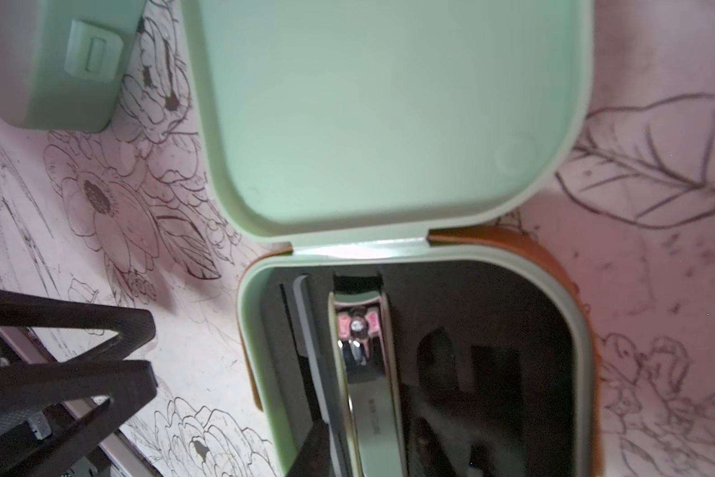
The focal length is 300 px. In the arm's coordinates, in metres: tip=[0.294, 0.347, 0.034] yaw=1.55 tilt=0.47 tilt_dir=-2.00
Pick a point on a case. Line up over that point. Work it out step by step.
Case: pixel (392, 117)
Going straight down, the gripper lands at: (375, 431)
Offset right in the image ≈ 0.002 m
Offset up in the image ≈ 0.086 m
Image right, in the arm's axes = (cos(yaw), sin(yaw)) = (cos(1.55), sin(1.55)) = (0.021, 1.000)
Image up, in the arm's axes = (-sin(yaw), cos(yaw)) = (-1.000, 0.021)
Move = offset right × image right + offset up × image up = 0.002 × (0.021, 1.000) + 0.086 × (-1.000, 0.021) = (-0.086, 0.004) m
Goal = tip + move = (0.294, 0.347) + (-0.086, 0.004) = (0.208, 0.351) m
Distance to move = √((-0.086)² + 0.004²) = 0.086 m
Lined up to begin with (within 0.02 m)? 0.086 ≥ 0.02, so no
